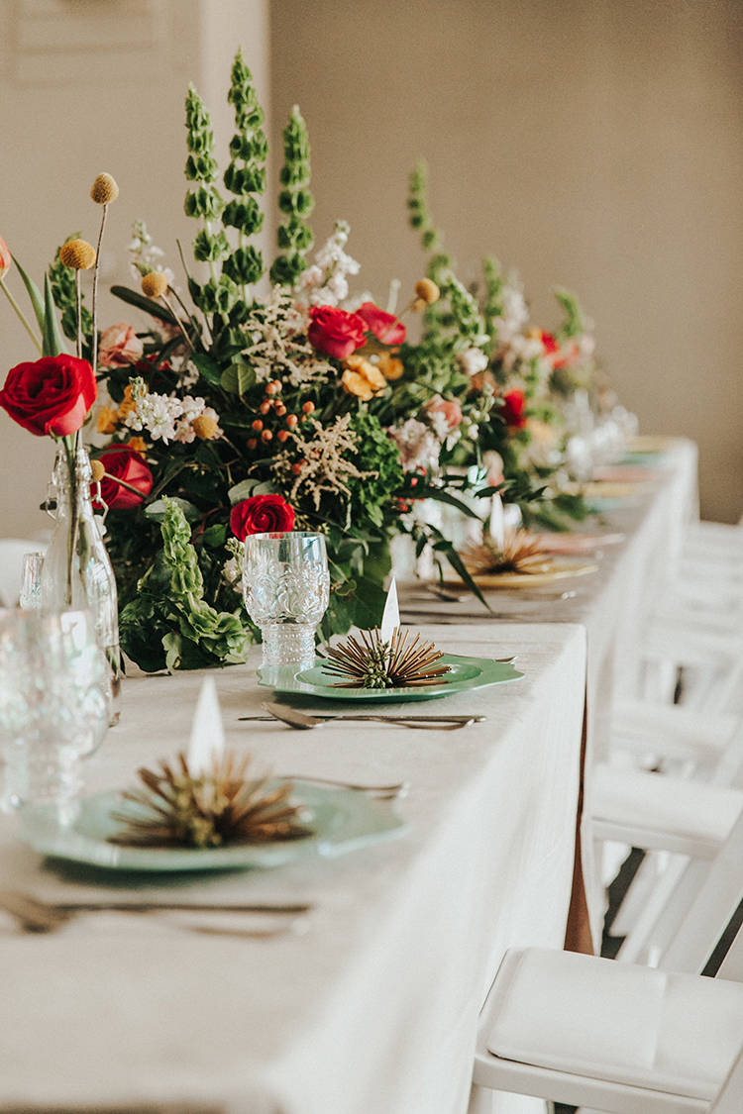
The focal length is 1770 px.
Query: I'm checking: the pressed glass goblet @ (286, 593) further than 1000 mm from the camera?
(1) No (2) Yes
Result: 2
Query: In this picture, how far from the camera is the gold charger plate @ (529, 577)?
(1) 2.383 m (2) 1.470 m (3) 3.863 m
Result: 1
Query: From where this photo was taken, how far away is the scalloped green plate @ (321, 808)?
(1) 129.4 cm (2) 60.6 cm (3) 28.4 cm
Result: 1
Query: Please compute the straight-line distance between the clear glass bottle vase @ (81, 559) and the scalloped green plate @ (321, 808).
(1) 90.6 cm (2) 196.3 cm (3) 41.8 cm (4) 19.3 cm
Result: 3
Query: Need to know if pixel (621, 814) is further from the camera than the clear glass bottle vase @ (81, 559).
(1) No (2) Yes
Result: 2
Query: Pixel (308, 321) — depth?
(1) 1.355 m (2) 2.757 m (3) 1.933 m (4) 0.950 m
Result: 3
